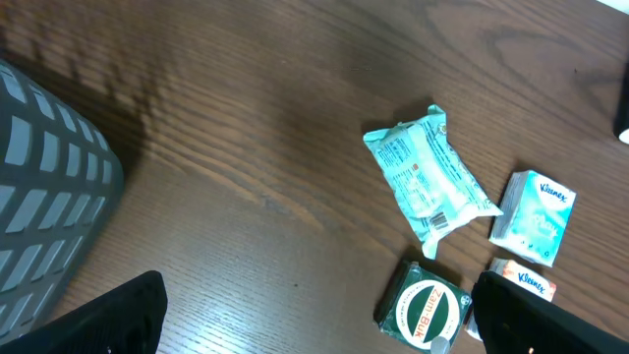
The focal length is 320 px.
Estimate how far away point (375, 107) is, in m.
0.316
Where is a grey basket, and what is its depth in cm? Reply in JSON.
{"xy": [60, 170], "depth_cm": 17.5}
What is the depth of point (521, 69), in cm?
33.8
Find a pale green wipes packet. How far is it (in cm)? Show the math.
Location: (442, 200)
Endpoints: (399, 123), (459, 226)
Apparent size = sqrt((459 - 399)^2 + (226 - 123)^2) = 119 px
True size ≈ 10.2 cm
Distance from the camera = focal length * true size / apparent size = 320 * 10.2 / 119 = 27.4 cm
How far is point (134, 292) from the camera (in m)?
0.080
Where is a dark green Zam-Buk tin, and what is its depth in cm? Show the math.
Location: (425, 305)
Endpoints: (387, 291), (459, 328)
Apparent size = sqrt((459 - 387)^2 + (328 - 291)^2) = 81 px
True size ≈ 6.6 cm
Distance from the camera = focal length * true size / apparent size = 320 * 6.6 / 81 = 26.1 cm
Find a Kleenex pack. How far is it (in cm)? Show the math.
Location: (538, 201)
Endpoints: (520, 255), (547, 177)
Apparent size = sqrt((547 - 520)^2 + (255 - 177)^2) = 83 px
True size ≈ 7.6 cm
Distance from the camera = focal length * true size / apparent size = 320 * 7.6 / 83 = 29.3 cm
